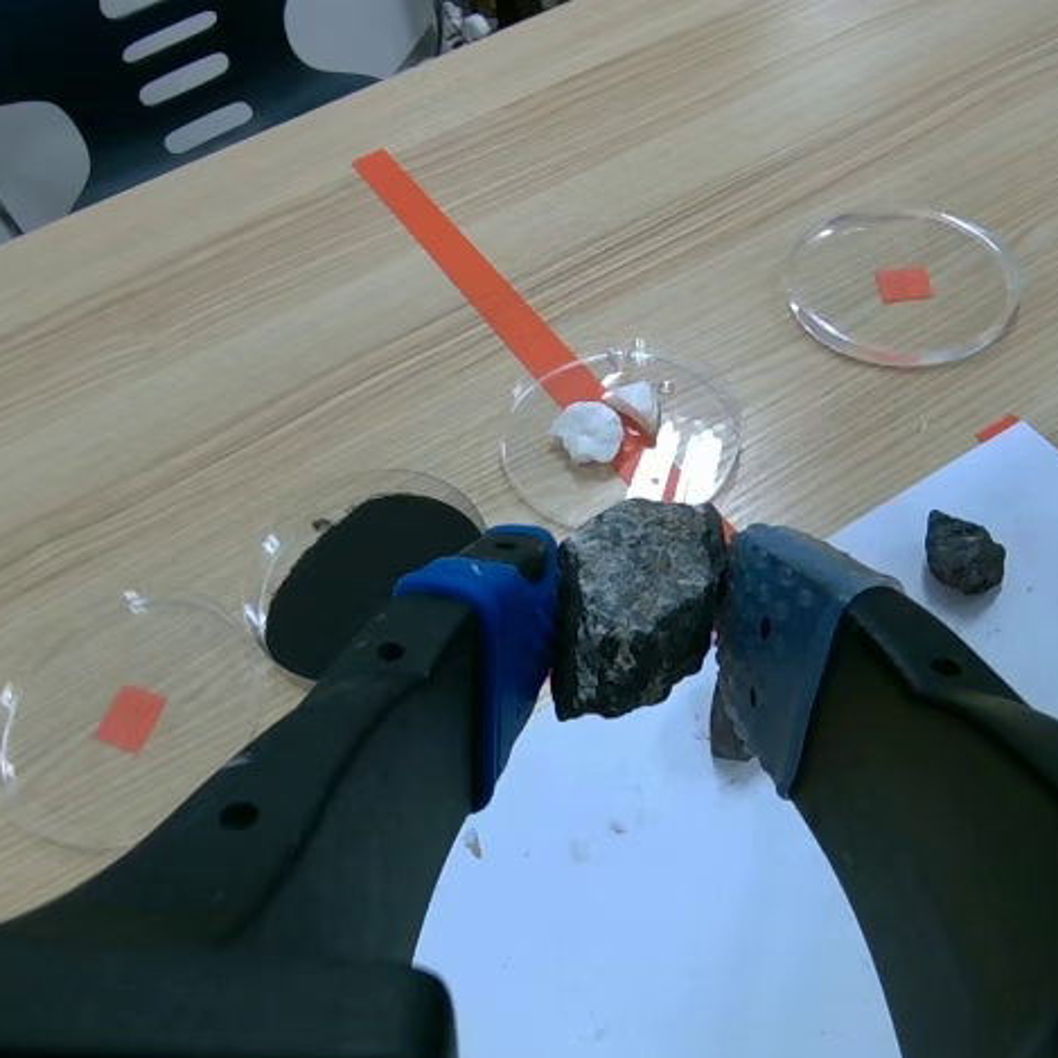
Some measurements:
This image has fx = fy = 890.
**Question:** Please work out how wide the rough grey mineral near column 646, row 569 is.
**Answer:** 2.3 centimetres, roughly.

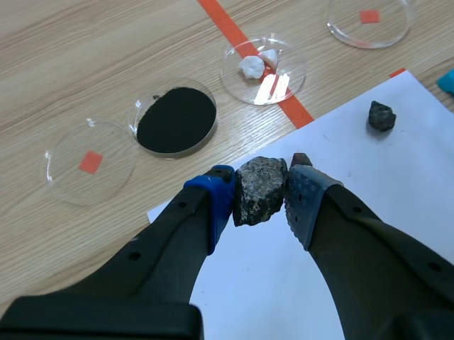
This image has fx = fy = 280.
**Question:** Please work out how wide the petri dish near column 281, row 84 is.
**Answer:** 9.4 centimetres, roughly.

